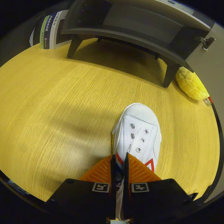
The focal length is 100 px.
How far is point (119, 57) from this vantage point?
328 mm

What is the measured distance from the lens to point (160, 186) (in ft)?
0.179

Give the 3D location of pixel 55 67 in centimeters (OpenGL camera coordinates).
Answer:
(-17.6, 15.7, -24.7)

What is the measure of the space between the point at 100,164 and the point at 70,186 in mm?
58

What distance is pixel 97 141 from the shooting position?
163 millimetres

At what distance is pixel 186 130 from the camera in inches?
8.48

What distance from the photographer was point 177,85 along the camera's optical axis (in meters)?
0.321

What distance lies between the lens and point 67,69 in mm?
246

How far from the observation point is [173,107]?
244 millimetres

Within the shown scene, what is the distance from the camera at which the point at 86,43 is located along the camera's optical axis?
0.377 meters

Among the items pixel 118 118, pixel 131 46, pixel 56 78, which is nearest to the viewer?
pixel 118 118

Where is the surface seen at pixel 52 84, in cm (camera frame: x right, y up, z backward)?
(-14.6, 7.5, -20.8)

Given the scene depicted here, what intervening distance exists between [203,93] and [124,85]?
0.305 metres

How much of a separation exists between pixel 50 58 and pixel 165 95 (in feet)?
1.380

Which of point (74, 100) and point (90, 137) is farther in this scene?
point (74, 100)

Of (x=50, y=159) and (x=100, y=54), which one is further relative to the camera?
(x=100, y=54)

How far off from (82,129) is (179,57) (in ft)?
0.966
